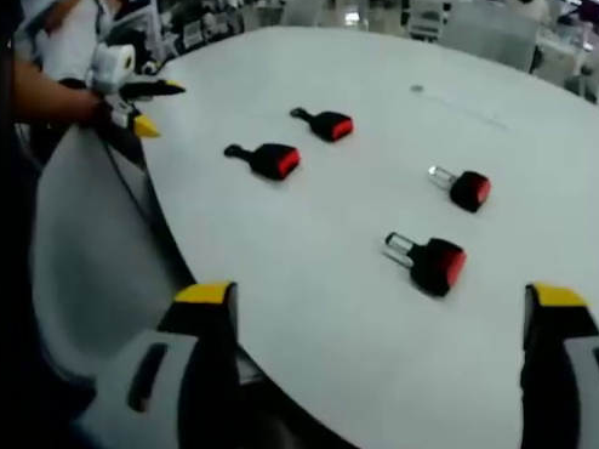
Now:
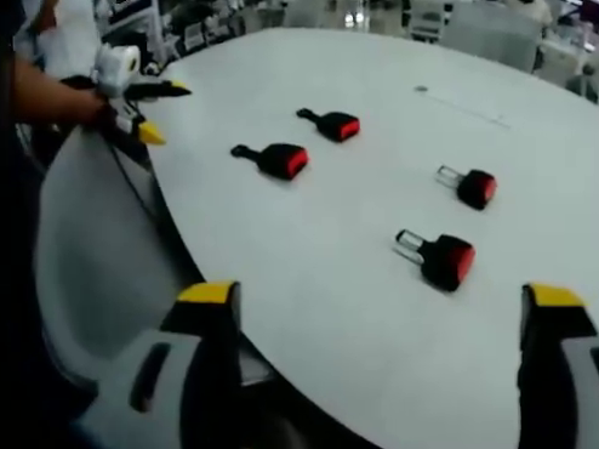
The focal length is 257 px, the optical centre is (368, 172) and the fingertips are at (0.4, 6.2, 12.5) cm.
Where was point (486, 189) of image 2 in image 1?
[480, 191]
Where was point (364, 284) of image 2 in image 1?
[353, 288]
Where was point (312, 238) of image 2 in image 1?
[302, 240]
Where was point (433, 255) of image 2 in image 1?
[423, 258]
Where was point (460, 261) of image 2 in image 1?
[450, 265]
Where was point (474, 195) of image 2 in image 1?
[467, 198]
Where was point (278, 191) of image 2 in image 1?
[270, 192]
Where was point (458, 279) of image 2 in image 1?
[448, 284]
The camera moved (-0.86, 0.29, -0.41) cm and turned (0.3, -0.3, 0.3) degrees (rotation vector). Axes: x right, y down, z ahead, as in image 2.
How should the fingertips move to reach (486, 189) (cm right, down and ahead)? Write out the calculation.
Same point in image 1: (480, 191)
Lens distortion: small
With the camera's turn undone = (480, 191) rotated by (-0.3, 0.3, -0.3) degrees = (482, 192)
Disparity in x = 482 − 486 = -4 px, too small to triangulate
Estimated depth ≈ 30.9 cm
Right of the camera ≈ 15.4 cm
Down from the camera ≈ 2.2 cm
Offset = (right, down, depth) − fingertips = (15.4, 2.2, 30.9) − (0.4, 6.2, 12.5) = (15.0, -4.0, 18.4) cm
Is that point where the fingertips would close? no
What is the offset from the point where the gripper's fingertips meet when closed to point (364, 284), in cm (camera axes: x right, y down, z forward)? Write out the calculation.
Same point in image 1: (353, 288)
Lens distortion: small
With the camera's turn undone = (353, 288) rotated by (-0.3, 0.3, -0.3) degrees = (355, 290)
Disparity in x = 355 − 364 = -9 px, too small to triangulate
Estimated depth ≈ 24.2 cm
Right of the camera ≈ -0.5 cm
Down from the camera ≈ 11.3 cm
Offset = (right, down, depth) − fingertips = (-0.5, 11.3, 24.2) − (0.4, 6.2, 12.5) = (-0.9, 5.1, 11.7) cm
Is that point where the fingertips would close? no
